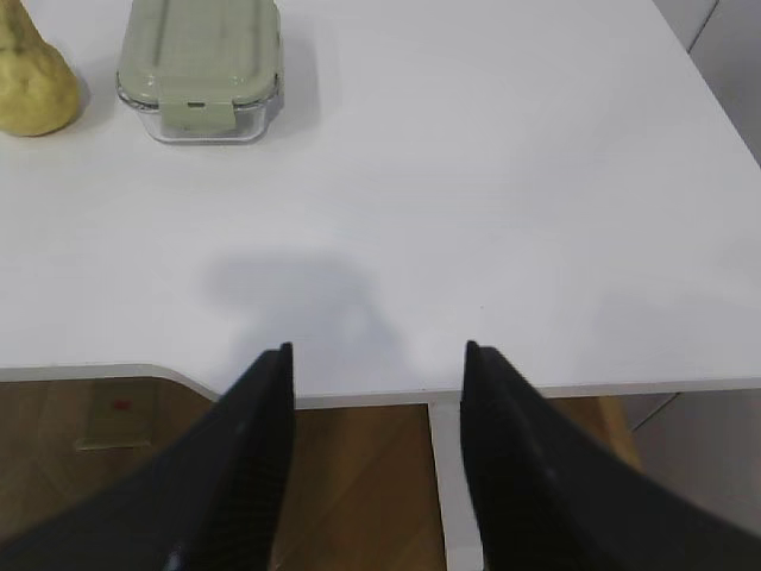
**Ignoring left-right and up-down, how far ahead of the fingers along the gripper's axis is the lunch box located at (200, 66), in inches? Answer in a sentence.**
The remaining forward travel before the fingers are even with the lunch box located at (200, 66) is 12.1 in.

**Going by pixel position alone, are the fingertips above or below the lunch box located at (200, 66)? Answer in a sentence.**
In the image, the fingertips are below the lunch box located at (200, 66).

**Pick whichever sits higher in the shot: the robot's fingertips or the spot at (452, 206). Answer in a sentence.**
The spot at (452, 206) is higher in the shot.

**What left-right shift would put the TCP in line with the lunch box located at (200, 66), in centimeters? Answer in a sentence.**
The side offset from the fingertips to the lunch box located at (200, 66) works out to 11.1 cm left.

